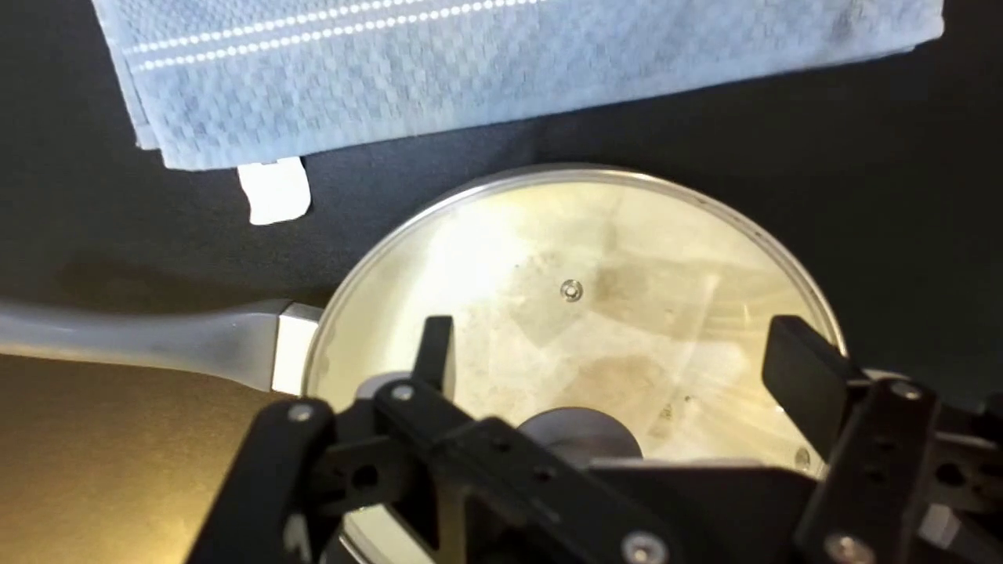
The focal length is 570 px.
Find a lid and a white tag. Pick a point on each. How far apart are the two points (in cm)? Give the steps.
Lid: pixel (580, 236), depth ~ 32.6 cm
White tag: pixel (277, 189), depth ~ 32.1 cm
Difference across the image ~ 17.2 cm
Depth difference = 32.6 - 32.1 = 0.5 cm
Total distance = sqrt(difference across the image**2 + depth difference**2) = sqrt(17.2**2 + 0.5**2) = 17.2 cm
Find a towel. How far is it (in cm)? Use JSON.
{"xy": [509, 79], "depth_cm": 29.8}
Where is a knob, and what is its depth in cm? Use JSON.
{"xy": [581, 429], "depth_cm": 24.9}
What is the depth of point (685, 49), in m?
0.29
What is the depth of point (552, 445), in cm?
24.3
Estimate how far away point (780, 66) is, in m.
0.29
